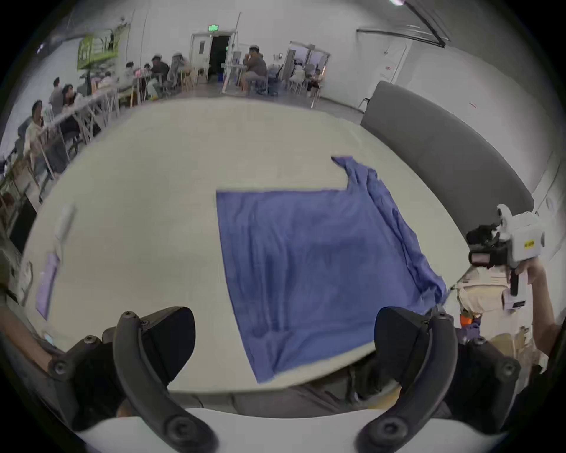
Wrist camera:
3D dist the spot at column 325, row 337 to the spot at column 223, row 105 ... 120.4cm
depth to the spot at column 325, row 337 ... 22.6cm
the spot at column 365, row 271 camera distance ... 31.9cm
the spot at column 223, row 105 distance from viewpoint ... 83.2cm
d(the spot at column 302, row 308, the spot at column 340, row 202) ... 30.0cm
the spot at column 312, row 101 depth ... 453.6cm
depth of the spot at column 154, row 250 ... 25.2cm
farther item, the spot at column 340, row 202 vs the spot at column 302, row 308 ... the spot at column 340, row 202
